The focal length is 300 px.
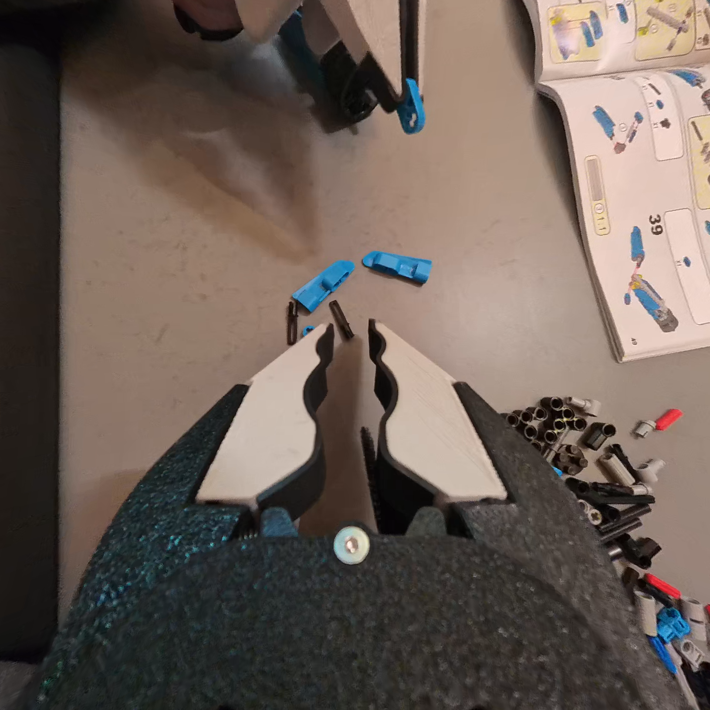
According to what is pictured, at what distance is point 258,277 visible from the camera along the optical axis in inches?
6.67

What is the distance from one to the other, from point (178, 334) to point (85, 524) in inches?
4.05

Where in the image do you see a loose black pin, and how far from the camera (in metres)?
(341,323), 0.165 metres

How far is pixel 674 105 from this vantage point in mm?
180

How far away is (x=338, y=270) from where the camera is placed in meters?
0.165

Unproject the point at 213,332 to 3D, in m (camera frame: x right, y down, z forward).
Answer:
(-0.078, -0.012, 0.164)

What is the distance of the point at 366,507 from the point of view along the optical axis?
0.155 metres

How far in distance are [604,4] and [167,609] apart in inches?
13.59

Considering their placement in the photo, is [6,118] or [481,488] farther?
[6,118]

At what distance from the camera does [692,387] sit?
172mm

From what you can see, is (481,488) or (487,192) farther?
(487,192)

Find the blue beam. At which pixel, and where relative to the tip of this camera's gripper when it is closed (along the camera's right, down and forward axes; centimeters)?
(412,109), offset (2.0, -6.5, -5.5)

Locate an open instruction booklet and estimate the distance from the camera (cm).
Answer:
[634,192], 17.9 cm

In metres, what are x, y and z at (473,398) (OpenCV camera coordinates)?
(0.035, 0.013, 0.089)

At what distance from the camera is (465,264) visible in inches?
6.94

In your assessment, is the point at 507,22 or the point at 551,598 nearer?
the point at 551,598

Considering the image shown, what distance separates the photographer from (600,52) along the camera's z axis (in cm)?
19.0

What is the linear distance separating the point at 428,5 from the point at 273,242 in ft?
0.645

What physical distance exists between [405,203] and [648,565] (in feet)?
0.760

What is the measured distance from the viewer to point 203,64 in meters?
0.186
